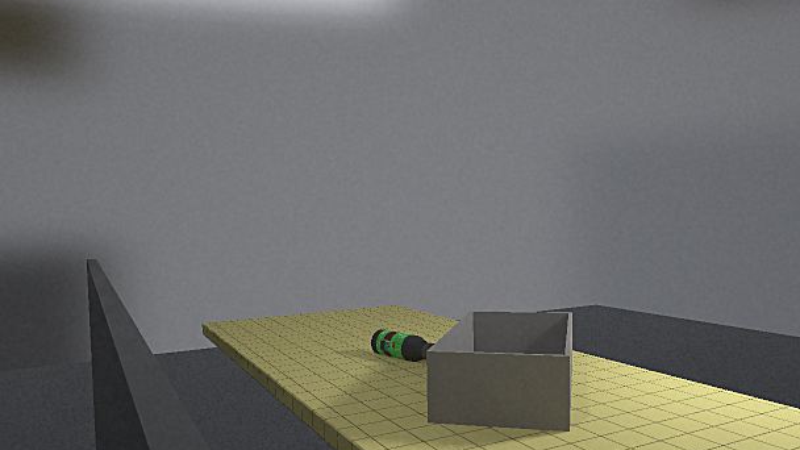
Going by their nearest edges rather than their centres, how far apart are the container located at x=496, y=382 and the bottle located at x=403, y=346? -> 52 millimeters
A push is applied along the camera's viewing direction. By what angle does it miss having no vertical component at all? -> 1 degree
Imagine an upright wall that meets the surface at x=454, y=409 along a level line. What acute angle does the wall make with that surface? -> 0 degrees
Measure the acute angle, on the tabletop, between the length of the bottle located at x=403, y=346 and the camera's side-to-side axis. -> 48 degrees
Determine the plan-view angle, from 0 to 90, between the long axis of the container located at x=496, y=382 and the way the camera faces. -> 16 degrees
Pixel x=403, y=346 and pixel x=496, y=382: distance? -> 366 millimeters
